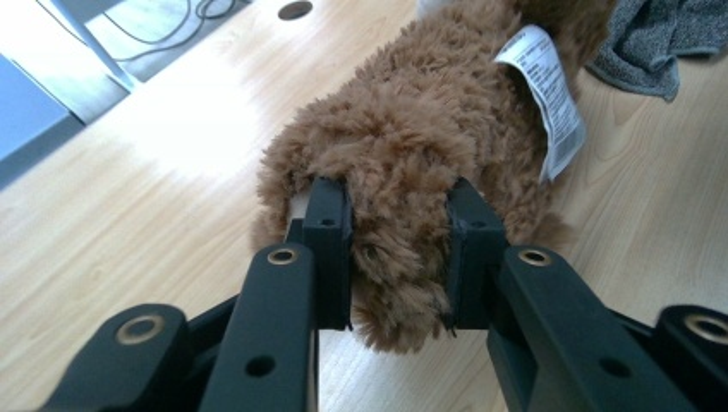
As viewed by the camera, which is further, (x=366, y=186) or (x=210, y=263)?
(x=210, y=263)

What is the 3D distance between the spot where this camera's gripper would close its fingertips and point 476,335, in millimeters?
159

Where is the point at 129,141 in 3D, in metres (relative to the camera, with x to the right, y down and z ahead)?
(-0.258, -0.071, 0.408)

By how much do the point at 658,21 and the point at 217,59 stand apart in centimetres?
47.1

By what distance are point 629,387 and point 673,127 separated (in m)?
0.337

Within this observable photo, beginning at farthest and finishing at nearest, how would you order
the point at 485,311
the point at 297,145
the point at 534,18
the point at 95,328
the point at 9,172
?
1. the point at 9,172
2. the point at 95,328
3. the point at 534,18
4. the point at 297,145
5. the point at 485,311

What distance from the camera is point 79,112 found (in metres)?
1.545

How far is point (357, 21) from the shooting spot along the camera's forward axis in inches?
18.15

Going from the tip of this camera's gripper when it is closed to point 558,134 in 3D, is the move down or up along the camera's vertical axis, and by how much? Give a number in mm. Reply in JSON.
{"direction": "up", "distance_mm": 35}

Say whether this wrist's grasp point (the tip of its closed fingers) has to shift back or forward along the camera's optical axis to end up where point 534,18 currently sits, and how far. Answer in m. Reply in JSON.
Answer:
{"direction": "forward", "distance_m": 0.071}

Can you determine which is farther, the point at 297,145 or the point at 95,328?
the point at 95,328

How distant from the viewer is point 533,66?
155 millimetres

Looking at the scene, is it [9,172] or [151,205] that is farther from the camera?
[9,172]

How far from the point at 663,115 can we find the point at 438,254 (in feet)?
1.042

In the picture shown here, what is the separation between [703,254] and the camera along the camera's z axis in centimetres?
23.7

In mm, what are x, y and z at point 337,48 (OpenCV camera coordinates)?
(-31, -184, 435)

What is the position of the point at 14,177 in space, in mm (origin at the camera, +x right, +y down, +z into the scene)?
(-1273, -104, 1348)

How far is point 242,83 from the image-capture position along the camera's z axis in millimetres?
432

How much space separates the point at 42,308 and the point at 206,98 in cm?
25.5

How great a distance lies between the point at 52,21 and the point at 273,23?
1.998 m

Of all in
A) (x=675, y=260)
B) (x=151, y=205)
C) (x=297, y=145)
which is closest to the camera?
(x=297, y=145)

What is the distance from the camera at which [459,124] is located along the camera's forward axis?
128mm

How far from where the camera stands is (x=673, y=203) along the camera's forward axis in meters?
0.259

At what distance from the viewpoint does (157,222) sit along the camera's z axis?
336 millimetres

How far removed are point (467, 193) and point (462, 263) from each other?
0.023m

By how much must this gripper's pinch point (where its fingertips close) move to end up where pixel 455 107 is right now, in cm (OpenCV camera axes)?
(2.2, -3.6, 1.8)

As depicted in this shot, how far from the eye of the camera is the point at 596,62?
330 mm
